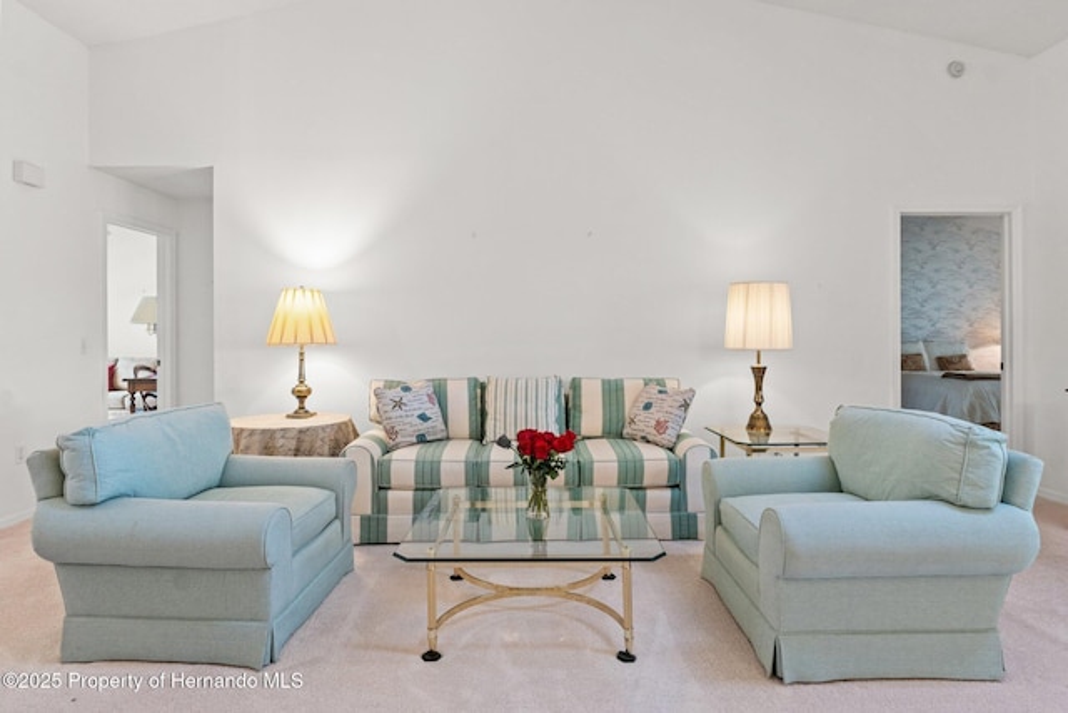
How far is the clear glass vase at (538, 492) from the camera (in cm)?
248.6
